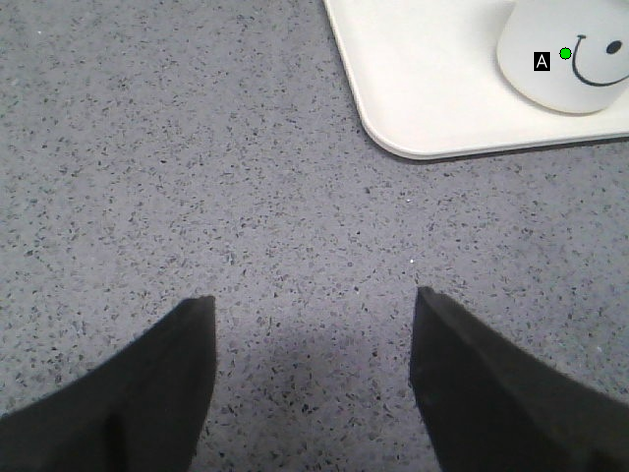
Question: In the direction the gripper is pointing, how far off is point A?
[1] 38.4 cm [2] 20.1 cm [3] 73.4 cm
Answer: 2

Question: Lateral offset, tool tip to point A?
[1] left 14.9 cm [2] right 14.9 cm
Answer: 2

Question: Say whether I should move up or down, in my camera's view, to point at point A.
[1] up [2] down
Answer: 1

